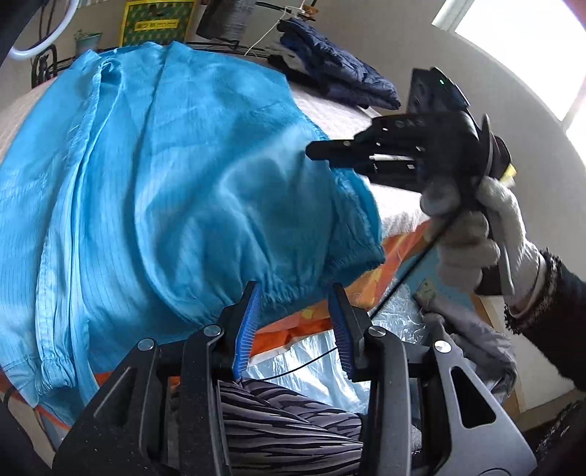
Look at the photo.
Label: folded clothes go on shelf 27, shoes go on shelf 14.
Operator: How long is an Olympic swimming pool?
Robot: 50 metres
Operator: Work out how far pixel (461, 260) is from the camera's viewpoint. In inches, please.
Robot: 5.0
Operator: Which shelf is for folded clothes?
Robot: Folded clothes go on shelf 27.
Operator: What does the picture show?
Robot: A blue garment is spread over a pale cover, with folded dark clothing behind it, more fabric below, and a gloved hand holding a black device.
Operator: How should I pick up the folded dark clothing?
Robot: Support it from underneath, keeping the folds together.
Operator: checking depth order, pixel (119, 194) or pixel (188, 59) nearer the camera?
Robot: pixel (119, 194)
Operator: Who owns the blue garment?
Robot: I can't tell who owns it from the photo.
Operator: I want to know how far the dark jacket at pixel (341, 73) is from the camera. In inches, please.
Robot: 15.0
